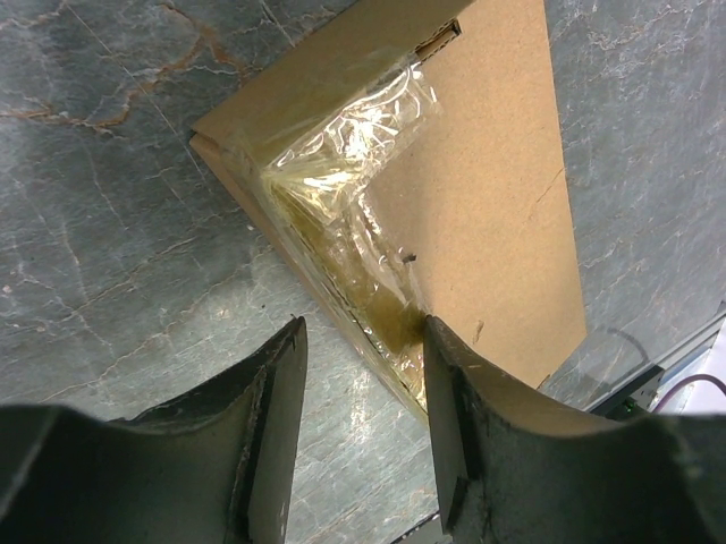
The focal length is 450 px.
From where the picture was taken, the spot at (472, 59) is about 11.2 cm away.
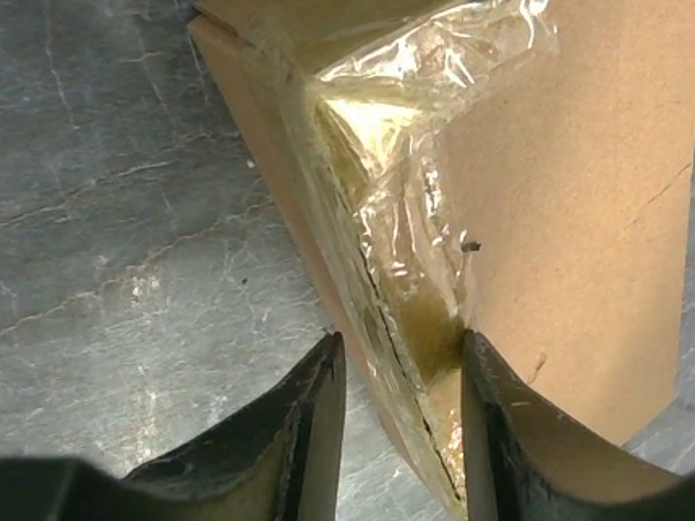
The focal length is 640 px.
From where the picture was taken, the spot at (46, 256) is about 14.0 cm away.
